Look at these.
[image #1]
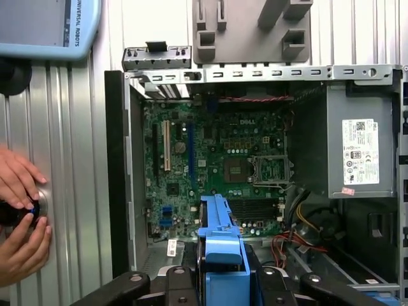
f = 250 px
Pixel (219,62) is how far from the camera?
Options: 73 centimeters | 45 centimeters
45 centimeters
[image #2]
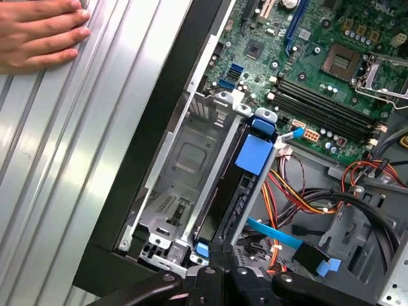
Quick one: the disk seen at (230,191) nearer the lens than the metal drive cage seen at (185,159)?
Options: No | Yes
Yes
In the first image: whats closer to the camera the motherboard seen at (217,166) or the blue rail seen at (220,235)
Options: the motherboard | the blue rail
the blue rail
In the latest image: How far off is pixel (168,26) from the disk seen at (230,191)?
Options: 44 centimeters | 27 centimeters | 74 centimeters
27 centimeters
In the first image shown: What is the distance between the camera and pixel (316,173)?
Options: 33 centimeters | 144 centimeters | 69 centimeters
33 centimeters
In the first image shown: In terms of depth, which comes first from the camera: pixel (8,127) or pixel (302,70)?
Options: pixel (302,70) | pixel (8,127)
pixel (302,70)
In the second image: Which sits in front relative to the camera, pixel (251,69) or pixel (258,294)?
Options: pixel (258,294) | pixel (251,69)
pixel (258,294)
